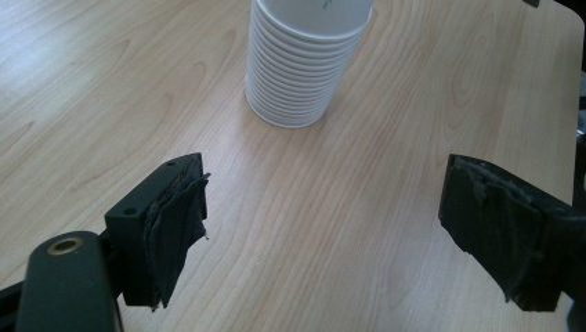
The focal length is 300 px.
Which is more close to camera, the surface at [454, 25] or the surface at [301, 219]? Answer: Pretty sure it's the surface at [301, 219].
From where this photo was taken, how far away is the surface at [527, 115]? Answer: Approximately 307 mm.
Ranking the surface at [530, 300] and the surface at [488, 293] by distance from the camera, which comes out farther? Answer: The surface at [488, 293] lies farther out.
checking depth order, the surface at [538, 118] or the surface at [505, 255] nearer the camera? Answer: The surface at [505, 255] sits closer.
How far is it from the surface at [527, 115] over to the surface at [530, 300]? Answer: They're about 318 mm apart.
